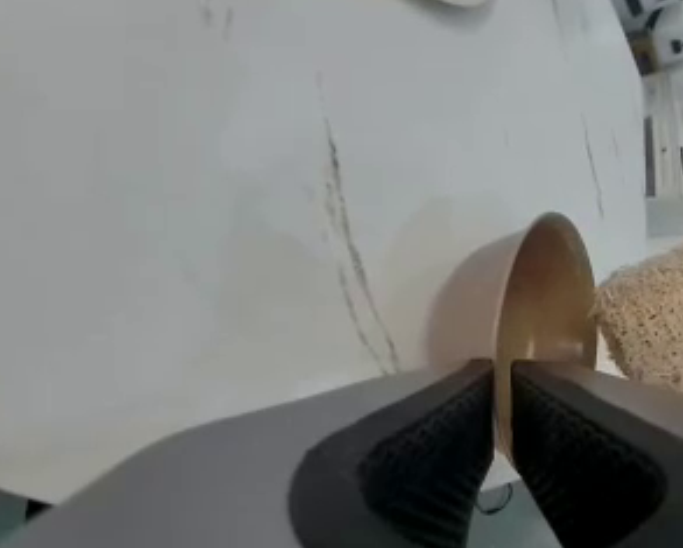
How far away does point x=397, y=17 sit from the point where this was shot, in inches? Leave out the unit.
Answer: 5.5
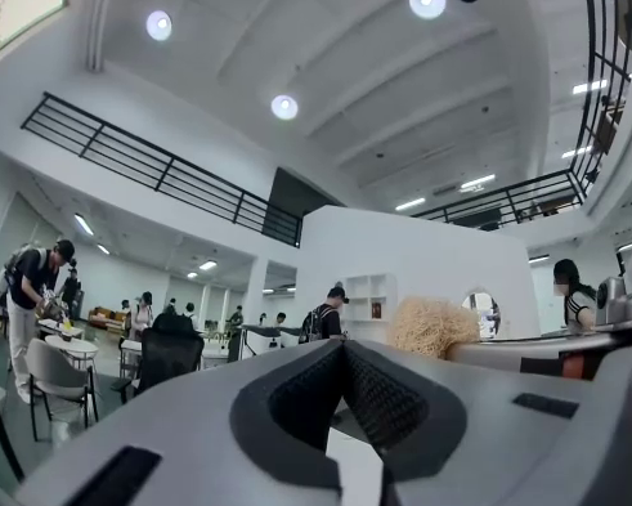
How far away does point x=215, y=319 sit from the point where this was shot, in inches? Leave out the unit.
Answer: 238.5
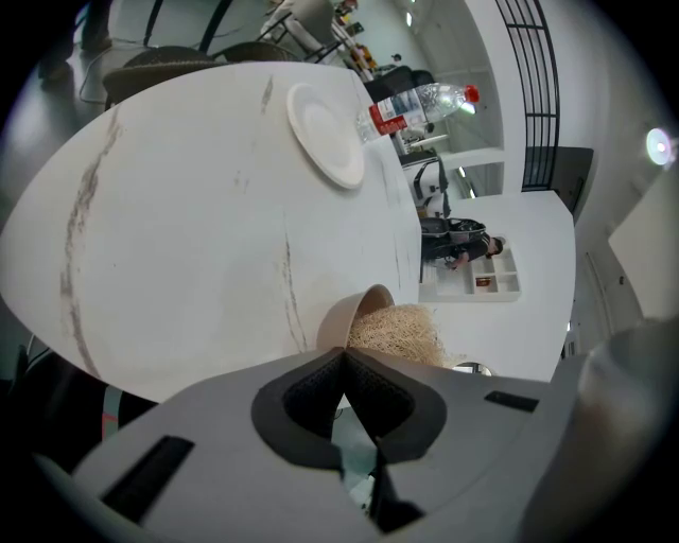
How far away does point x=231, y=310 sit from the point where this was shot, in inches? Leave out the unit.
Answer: 3.4
